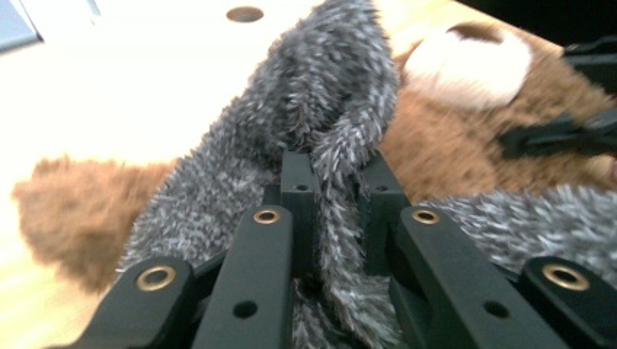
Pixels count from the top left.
| pixel column 172, row 227 camera depth (cm) | 11.3 |
| pixel column 479, row 18 distance from viewpoint (cm) | 40.9 |
| closest between pixel column 143, row 93 and pixel column 421, row 245 | pixel column 421, row 245 |
